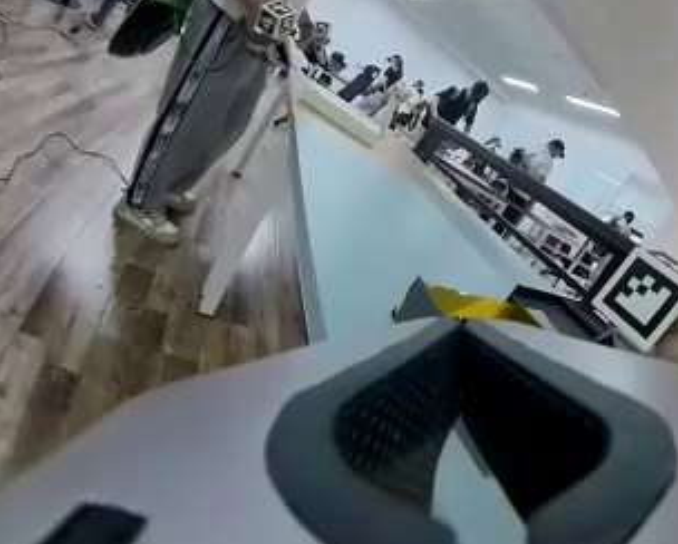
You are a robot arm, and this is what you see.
Which is the far one, the point at (531, 297) or the point at (509, 270)?
the point at (509, 270)
Estimate the real-world distance between the point at (531, 297) and the point at (366, 212). Use inches.
12.7 in
Which is farther from the spot the photo was taken from, the point at (230, 88) or the point at (366, 212)?
the point at (230, 88)
Quick one: the point at (206, 45) or the point at (357, 302), which is farther out from the camera?
the point at (206, 45)
depth of the point at (601, 10)
Use inches.
56.5 in
Please give distance of the point at (357, 302) from the point at (230, 88). Use inches.
40.7 in
What is the distance between the point at (509, 270) and the point at (601, 10), measured point to point? Use inches.
96.4 in
